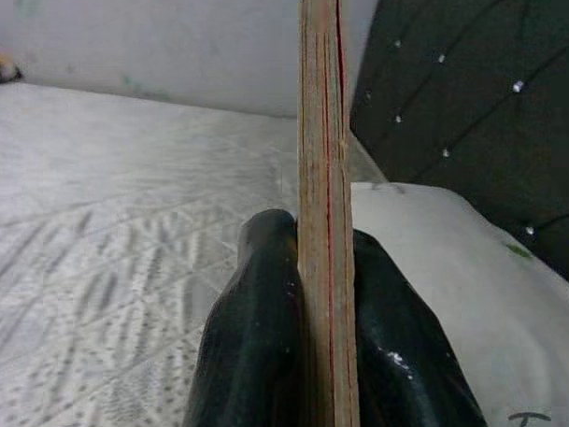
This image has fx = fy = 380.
**Question:** Farther one, the spot at pixel (90, 346) or the spot at pixel (260, 171)?
[A] the spot at pixel (90, 346)
[B] the spot at pixel (260, 171)
**Answer:** [B] the spot at pixel (260, 171)

**Question:** Which one is deeper in the image, the spot at pixel (326, 20) or the spot at pixel (98, 366)?
[A] the spot at pixel (98, 366)
[B] the spot at pixel (326, 20)
**Answer:** [A] the spot at pixel (98, 366)

**Question:** What is the depth value of the spot at pixel (37, 262)?
[A] 165 centimeters
[B] 118 centimeters
[C] 59 centimeters
[D] 84 centimeters
**Answer:** [C] 59 centimeters

**Question:** distance from the spot at pixel (37, 262) to the spot at pixel (326, 20)?
[A] 285 centimeters
[B] 591 centimeters
[C] 66 centimeters
[D] 137 centimeters
**Answer:** [C] 66 centimeters

**Question:** For this image, determine the depth of the spot at pixel (485, 268).
[A] 48 centimeters
[B] 86 centimeters
**Answer:** [A] 48 centimeters

**Question:** Along the viewing direction, how far away is the spot at pixel (58, 354)?
[A] 32 centimeters
[B] 47 centimeters
**Answer:** [B] 47 centimeters

